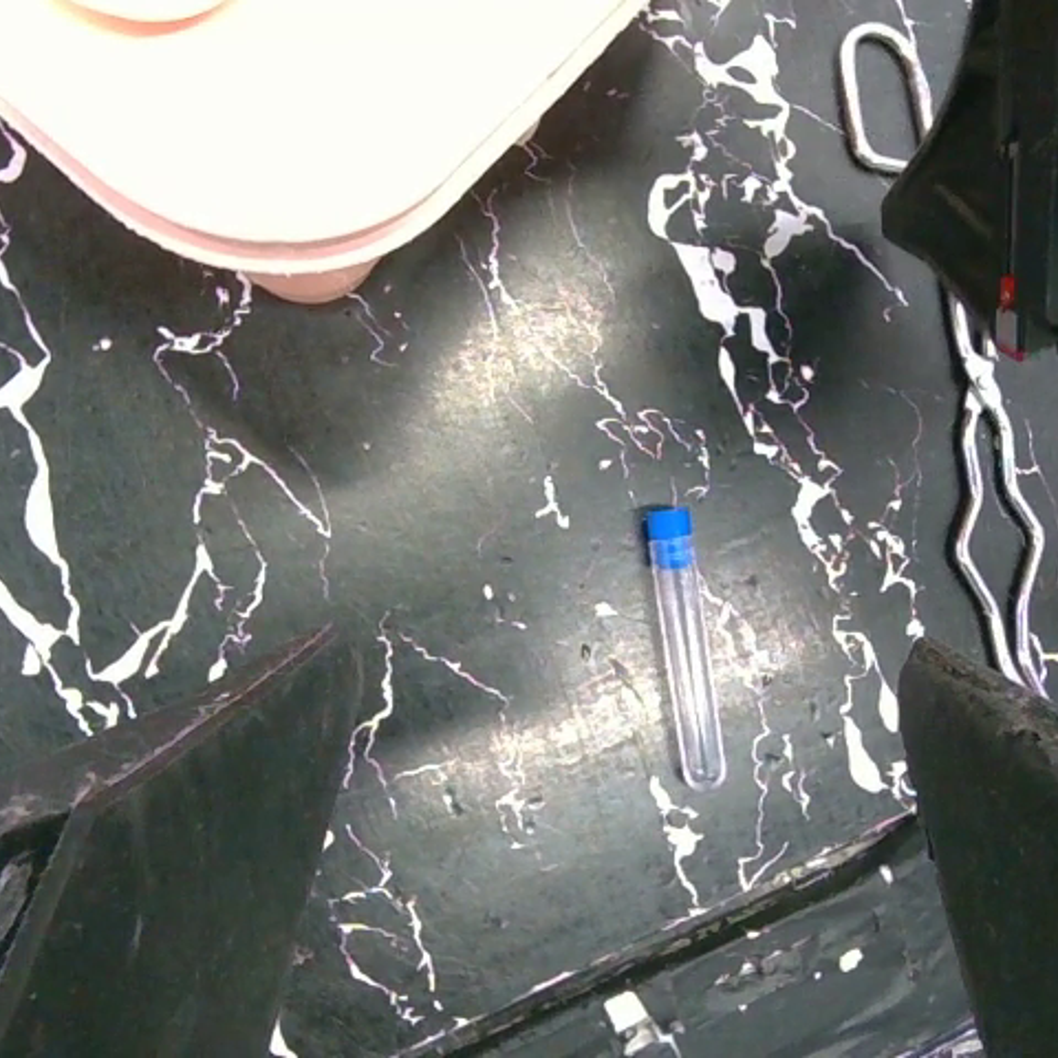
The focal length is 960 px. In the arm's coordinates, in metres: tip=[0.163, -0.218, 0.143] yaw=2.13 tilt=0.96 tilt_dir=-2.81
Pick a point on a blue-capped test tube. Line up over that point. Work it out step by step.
Blue-capped test tube: at (668, 523)
Spot straight below the gripper: (496, 624)
Error right in the picture ≈ 0.050 m
Error up in the picture ≈ 0.029 m
Picture right, in the arm's axes = (cos(yaw), sin(yaw)) = (cos(2.13), sin(2.13)) = (-0.531, 0.848)
Picture up, in the arm's axes = (-sin(yaw), cos(yaw)) = (-0.848, -0.531)
Move = error right · picture right + error up · picture up = 0.050 · (-0.531, 0.848) + 0.029 · (-0.848, -0.531) = (-0.051, 0.027) m
Target = tip + move = (0.163, -0.218) + (-0.051, 0.027) = (0.112, -0.191) m
Distance to move = √((-0.051)² + 0.027²) = 0.058 m
Lined up before the move (within 0.02 m)? 0.058 ≥ 0.02, so no
